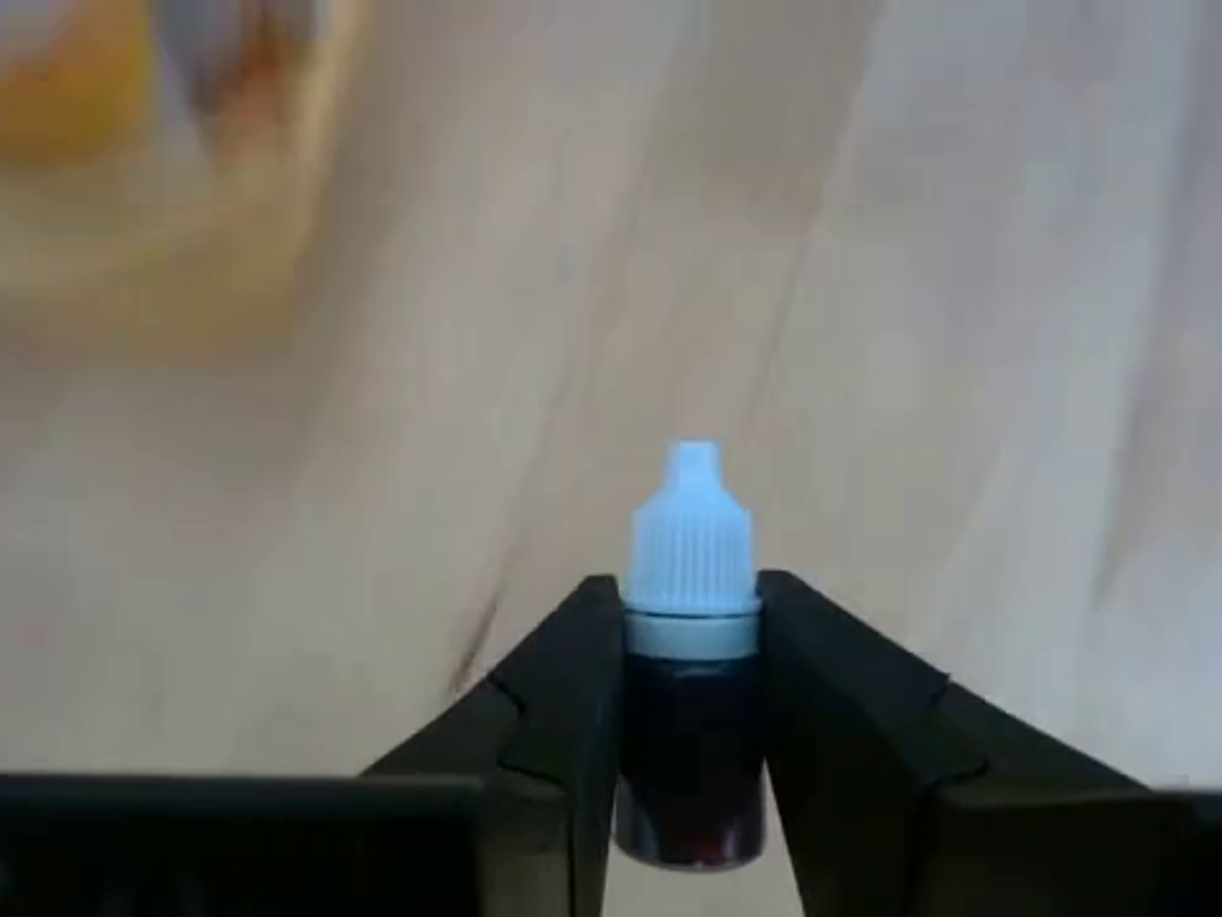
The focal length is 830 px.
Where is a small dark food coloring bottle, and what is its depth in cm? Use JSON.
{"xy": [688, 826], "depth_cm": 9.0}
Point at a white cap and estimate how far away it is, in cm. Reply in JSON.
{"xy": [693, 574], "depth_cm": 9.4}
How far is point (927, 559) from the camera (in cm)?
18.9
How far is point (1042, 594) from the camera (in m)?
0.192
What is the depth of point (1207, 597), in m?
0.199
